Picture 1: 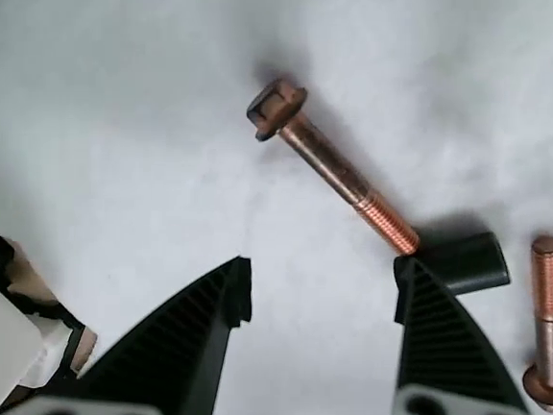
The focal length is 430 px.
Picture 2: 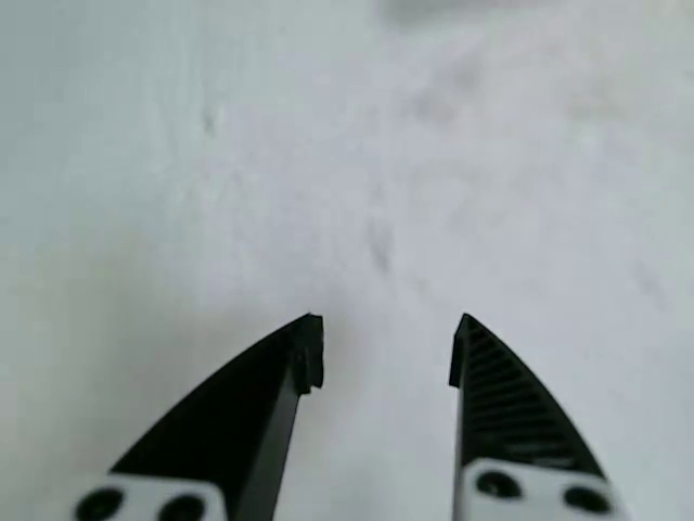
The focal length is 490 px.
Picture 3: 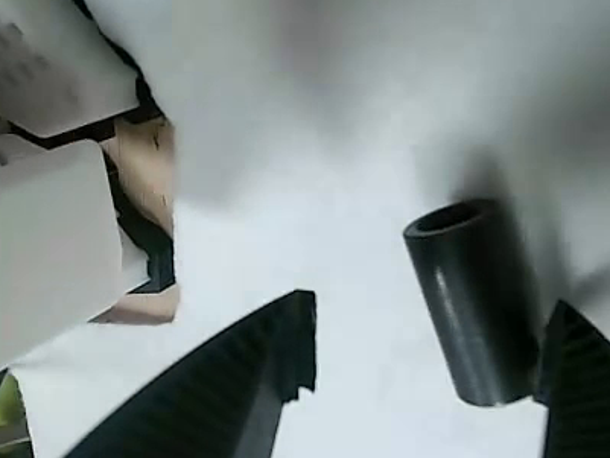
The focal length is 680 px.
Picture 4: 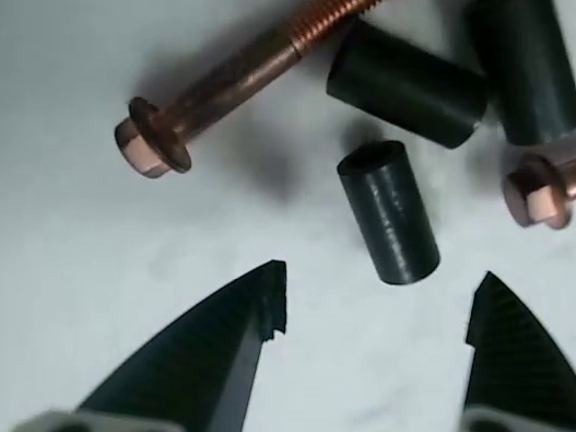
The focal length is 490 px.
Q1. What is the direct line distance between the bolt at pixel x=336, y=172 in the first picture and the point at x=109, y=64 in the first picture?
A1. Roughly 8.9 centimeters.

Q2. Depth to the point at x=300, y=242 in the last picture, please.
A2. Roughly 14.0 centimeters.

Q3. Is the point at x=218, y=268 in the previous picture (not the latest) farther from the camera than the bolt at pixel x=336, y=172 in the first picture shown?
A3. Yes.

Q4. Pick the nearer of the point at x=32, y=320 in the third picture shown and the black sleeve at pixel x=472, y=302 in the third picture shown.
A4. The black sleeve at pixel x=472, y=302 in the third picture shown.

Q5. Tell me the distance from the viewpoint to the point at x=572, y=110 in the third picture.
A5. Roughly 10.9 centimeters.

